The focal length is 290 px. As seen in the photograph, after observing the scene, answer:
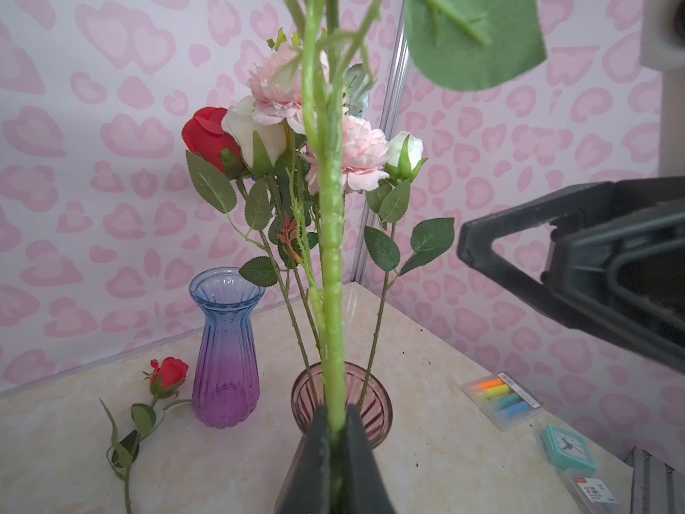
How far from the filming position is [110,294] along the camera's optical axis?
51.0cm

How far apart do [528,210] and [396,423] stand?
1.610ft

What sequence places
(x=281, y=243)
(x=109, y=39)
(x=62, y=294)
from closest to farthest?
(x=281, y=243)
(x=109, y=39)
(x=62, y=294)

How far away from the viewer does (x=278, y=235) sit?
0.872 feet

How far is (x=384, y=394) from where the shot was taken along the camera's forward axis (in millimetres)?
286

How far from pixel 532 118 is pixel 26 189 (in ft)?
2.917

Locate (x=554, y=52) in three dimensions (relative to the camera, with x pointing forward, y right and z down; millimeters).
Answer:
(570, 411, -372)

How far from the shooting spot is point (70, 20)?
0.371m

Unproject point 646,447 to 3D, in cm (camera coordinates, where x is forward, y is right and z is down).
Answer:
(57.0, 58.5, 34.3)

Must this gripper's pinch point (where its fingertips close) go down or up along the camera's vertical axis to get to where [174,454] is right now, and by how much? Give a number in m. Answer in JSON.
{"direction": "down", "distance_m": 0.212}

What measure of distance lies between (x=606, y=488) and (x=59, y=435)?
2.723 ft

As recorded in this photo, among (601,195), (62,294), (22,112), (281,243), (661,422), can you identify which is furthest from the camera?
(661,422)

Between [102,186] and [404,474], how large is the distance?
2.087ft

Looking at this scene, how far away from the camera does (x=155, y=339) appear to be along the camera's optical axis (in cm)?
59.6

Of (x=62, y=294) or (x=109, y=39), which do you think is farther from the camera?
(x=62, y=294)

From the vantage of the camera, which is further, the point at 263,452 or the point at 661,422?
the point at 661,422

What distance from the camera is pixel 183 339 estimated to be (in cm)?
59.2

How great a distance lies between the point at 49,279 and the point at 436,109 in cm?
86.1

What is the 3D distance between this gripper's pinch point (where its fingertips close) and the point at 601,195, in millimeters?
148

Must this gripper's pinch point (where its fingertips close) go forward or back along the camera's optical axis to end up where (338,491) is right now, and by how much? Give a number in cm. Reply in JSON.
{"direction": "back", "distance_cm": 3.0}

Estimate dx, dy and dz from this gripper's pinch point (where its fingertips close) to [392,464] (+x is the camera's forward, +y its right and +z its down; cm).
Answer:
(35.6, 8.1, 25.1)

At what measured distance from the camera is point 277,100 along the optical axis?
205 mm

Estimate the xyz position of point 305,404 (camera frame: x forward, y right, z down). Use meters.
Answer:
(0.276, -0.036, 0.132)

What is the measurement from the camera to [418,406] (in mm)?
557

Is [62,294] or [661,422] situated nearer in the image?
[62,294]

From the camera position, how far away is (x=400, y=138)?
1.108 feet

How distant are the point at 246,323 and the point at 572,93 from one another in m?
0.709
